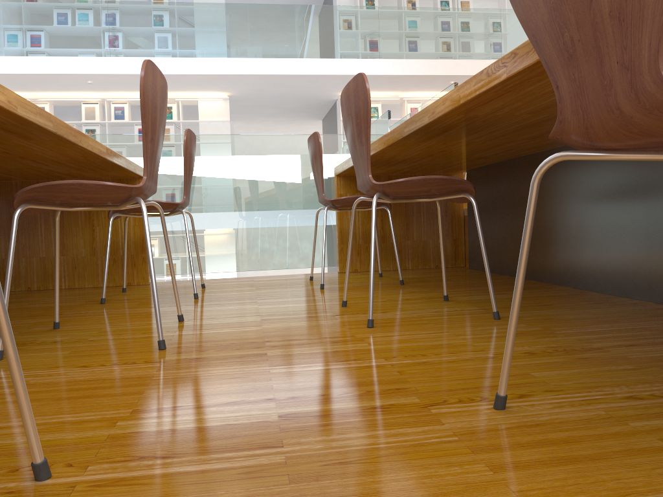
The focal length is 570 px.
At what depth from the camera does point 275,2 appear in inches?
410

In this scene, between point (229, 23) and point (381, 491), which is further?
point (229, 23)

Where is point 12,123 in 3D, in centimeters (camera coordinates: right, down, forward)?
(-79, -31, 142)

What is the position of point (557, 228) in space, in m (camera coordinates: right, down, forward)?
(0.91, -0.08, 2.32)

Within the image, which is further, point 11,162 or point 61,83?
point 61,83

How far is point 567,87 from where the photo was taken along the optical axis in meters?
0.69

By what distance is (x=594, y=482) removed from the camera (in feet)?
1.98

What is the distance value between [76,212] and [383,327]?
203 centimetres

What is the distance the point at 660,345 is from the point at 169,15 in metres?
7.78

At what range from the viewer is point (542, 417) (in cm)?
81

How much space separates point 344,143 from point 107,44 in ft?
18.3

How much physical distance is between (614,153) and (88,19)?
26.8ft

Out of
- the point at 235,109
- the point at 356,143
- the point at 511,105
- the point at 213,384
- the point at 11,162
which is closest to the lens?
the point at 213,384

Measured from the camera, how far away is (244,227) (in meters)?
3.22

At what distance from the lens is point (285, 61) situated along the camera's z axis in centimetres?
779

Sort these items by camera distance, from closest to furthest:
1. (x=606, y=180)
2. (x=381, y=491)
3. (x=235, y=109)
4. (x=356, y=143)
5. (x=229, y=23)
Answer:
(x=381, y=491), (x=356, y=143), (x=606, y=180), (x=229, y=23), (x=235, y=109)

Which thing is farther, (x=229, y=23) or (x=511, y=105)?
(x=229, y=23)

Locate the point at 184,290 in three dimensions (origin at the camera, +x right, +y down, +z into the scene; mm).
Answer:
(-680, 194, 2662)

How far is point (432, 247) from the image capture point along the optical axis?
3.37 meters

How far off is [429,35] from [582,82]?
813 centimetres

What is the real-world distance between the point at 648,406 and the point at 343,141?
267 centimetres

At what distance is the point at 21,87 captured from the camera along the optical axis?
7.99 meters

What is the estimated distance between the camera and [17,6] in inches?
290
